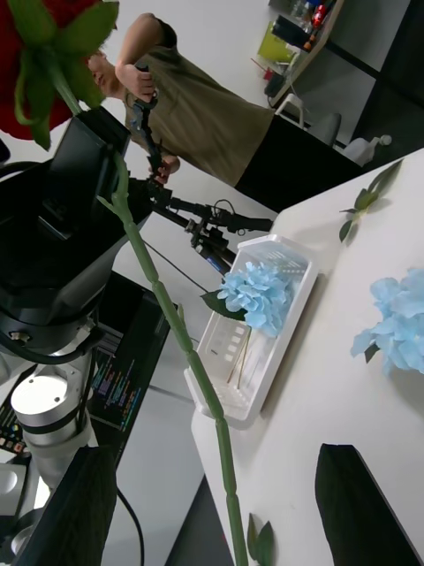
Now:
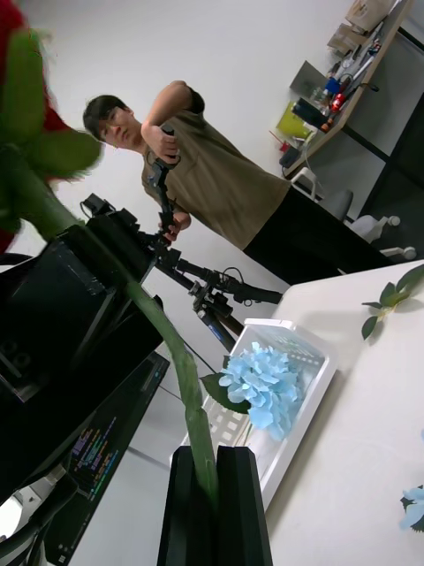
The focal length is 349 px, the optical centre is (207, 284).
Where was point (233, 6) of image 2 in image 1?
out of view
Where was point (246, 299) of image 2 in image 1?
[239, 229]
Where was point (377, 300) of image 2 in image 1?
[353, 206]
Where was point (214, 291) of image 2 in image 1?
[208, 226]
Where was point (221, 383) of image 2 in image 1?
[219, 297]
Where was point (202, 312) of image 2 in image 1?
[200, 247]
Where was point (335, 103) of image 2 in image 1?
[316, 16]
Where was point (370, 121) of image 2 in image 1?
[357, 33]
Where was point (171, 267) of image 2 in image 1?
[165, 207]
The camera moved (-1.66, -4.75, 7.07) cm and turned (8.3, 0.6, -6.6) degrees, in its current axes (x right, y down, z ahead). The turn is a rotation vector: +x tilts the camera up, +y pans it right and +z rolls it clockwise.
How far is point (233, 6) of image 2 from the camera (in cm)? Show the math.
Same point in image 1: out of view, so can't triangulate
Depth ≈ 241.3 cm
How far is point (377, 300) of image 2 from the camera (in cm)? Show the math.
Same point in image 1: (353, 206)
Lens distortion: small
Corrected for the turn = (353, 206) rotated by (-8.3, -0.6, 6.6) degrees = (351, 274)
Shift in x = 351 - 377 = -26 px
Pixels from centre = 351 - 207 = 144 px
Depth = (focal length · move right - pixels from centre · move ahead) / shift = (349 · (-1.66) - 144 · 7.07) / (-26) = (-579.34 - 1018.08) / (-26) = -1597.42 / (-26) = 61.4 cm
